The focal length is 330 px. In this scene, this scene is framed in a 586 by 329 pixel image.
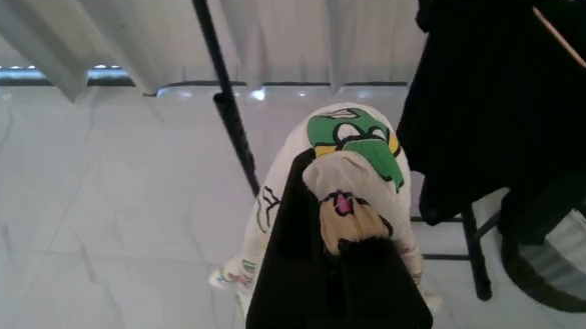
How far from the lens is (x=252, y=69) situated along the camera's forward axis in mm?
1508

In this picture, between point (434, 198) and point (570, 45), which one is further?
point (434, 198)

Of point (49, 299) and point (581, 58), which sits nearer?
point (581, 58)

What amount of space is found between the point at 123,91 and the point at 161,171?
0.56 metres

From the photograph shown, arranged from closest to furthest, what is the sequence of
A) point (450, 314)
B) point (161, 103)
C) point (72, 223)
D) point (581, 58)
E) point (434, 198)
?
point (581, 58) → point (434, 198) → point (450, 314) → point (72, 223) → point (161, 103)

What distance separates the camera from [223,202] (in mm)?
1320

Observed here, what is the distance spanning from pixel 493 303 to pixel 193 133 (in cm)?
135.2

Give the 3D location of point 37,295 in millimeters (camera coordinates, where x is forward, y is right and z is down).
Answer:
(1158, -928, 478)

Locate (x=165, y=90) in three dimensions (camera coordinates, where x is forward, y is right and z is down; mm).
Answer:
(1644, -642, -376)

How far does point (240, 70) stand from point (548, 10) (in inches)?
49.54

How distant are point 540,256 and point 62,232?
1666mm

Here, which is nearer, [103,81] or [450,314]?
[450,314]

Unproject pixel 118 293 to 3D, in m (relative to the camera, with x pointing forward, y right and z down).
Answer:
(1.149, -0.624, 0.464)

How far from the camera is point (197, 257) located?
120.5cm

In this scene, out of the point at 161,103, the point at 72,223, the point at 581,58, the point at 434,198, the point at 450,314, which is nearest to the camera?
the point at 581,58

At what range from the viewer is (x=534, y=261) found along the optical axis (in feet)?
3.08

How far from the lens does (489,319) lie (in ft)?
3.41

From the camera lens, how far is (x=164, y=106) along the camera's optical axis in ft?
5.24

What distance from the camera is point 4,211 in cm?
134.6

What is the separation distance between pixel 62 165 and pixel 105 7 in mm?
733

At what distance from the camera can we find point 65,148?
149.3 cm

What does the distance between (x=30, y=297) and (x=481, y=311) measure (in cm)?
157.4

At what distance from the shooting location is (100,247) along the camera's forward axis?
124.4 cm
